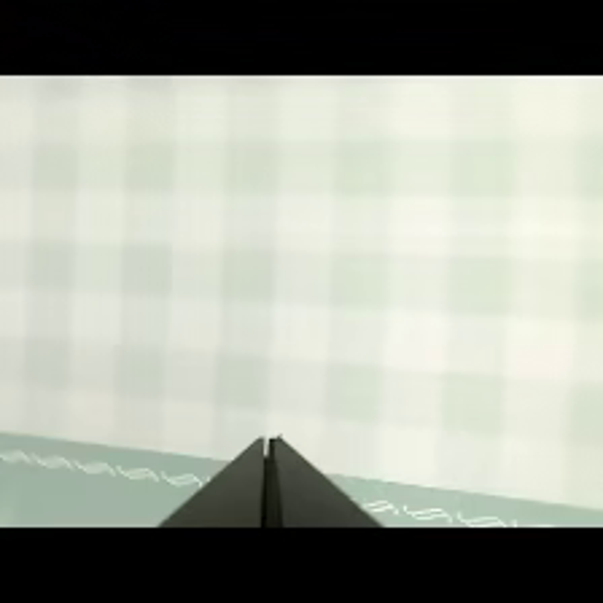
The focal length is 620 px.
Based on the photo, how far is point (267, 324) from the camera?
456 millimetres

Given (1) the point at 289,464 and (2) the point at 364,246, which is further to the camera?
(2) the point at 364,246

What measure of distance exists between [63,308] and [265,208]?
17.9cm

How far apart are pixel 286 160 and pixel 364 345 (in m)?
0.149

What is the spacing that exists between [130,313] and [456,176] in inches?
10.25

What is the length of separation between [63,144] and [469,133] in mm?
314

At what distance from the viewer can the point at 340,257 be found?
44.6 centimetres

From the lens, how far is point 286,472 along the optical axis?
16.4 centimetres

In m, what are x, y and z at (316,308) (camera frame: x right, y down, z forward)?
(0.040, -0.020, 0.449)

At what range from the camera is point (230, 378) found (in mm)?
461

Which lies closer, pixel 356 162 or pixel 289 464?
pixel 289 464

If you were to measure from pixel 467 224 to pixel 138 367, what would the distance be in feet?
0.862

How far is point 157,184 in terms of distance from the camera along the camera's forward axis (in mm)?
481

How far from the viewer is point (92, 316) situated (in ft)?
1.595

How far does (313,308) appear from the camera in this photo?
44.9 centimetres

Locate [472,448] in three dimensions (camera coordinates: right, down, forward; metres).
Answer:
(0.144, 0.077, 0.421)

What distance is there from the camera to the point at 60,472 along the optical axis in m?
0.490

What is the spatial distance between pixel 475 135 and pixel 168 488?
0.339m

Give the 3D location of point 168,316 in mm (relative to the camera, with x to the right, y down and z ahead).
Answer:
(-72, -14, 473)

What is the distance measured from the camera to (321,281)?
44.9 cm
